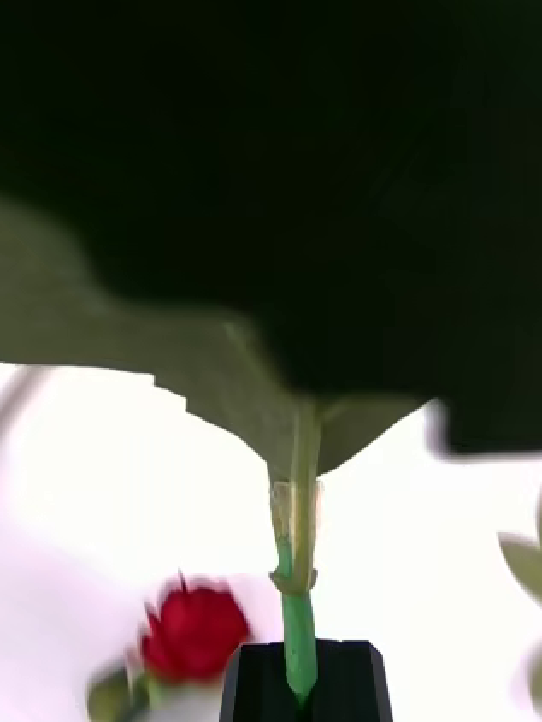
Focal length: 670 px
### What is the depth value of the spot at pixel (67,560)? Reply in plain English.
The spot at pixel (67,560) sits about 62.6 centimeters away.

### depth of the spot at pixel (24,662)
Reply in plain English.
It's 59.2 centimeters away.

### Is the spot at pixel (450,650) nearer the camera than the spot at pixel (206,474), or is it the reverse? Reply in plain English.
The spot at pixel (450,650) sits closer.

### Along the viewing direction, how far away is the spot at pixel (2,721)? Reply in plain English.
I'd estimate 57.4 centimeters.

### What is the direct line distance between the spot at pixel (67,560) and the spot at pixel (24,662)? Reply in plain English.
approx 8.8 centimeters

### How far from the camera would you say the spot at pixel (173,692) is? Reply in plain English.
52.8 centimeters or so.

### Next, the distance between the spot at pixel (450,650) and the spot at pixel (2,721). Reply in plain English.
It's about 37.5 centimeters.

### Camera-to-spot at pixel (399,693) range? Reply in plain English.
Maybe 46.5 centimeters.

